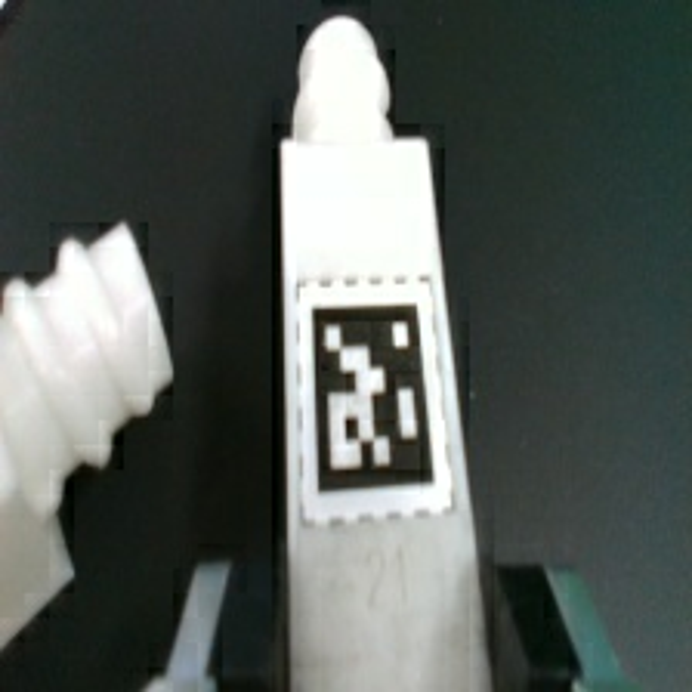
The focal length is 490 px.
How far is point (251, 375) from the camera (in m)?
0.113
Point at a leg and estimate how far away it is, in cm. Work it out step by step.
Pixel: (372, 217)
Edge pixels: (285, 356), (449, 353)
Apparent size = √((449 − 285)² + (356 − 353)²) = 164 px
Physical size ≈ 2.7 cm
Distance = focal length × physical size ÷ apparent size = 490 × 2.7 ÷ 164 = 8.1 cm
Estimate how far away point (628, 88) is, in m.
0.173
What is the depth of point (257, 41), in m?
0.143
